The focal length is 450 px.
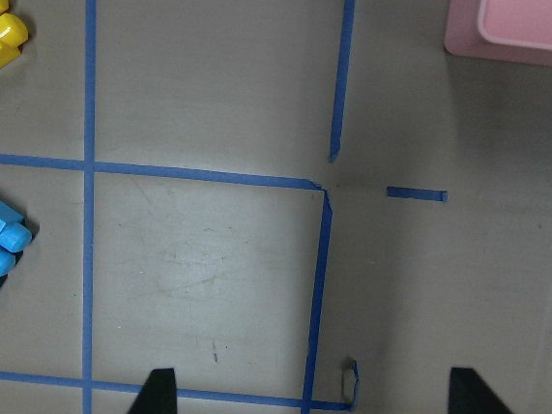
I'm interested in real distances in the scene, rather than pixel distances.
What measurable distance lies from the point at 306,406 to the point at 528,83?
0.40 m

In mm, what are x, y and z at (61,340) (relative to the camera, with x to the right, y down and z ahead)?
(-230, 143, 481)

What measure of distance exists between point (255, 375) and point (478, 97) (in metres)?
0.36

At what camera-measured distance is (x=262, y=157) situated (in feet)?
1.45

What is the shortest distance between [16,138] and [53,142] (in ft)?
0.12

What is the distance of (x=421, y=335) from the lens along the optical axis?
0.47 meters

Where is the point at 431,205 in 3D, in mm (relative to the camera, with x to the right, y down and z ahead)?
(155, -1, 444)

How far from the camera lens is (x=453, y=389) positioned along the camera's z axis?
0.14 metres

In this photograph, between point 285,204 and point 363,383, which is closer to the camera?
point 285,204

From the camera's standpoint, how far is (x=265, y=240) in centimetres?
45.6

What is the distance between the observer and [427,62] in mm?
422

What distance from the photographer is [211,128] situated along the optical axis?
43.9 cm

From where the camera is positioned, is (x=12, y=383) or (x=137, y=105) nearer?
(x=137, y=105)

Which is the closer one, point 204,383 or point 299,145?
point 299,145

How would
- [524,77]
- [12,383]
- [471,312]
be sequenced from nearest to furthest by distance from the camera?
[524,77] → [471,312] → [12,383]

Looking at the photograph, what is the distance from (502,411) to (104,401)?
0.48 meters

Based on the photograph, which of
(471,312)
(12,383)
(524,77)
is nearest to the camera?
(524,77)

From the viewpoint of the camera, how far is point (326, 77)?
0.43 metres

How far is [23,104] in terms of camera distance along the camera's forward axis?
441 millimetres

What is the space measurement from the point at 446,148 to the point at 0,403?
1.806 feet

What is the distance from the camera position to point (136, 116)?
439mm

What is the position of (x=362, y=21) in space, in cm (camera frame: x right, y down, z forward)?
(8.0, -17.2, 41.8)

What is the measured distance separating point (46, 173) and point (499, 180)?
1.471ft
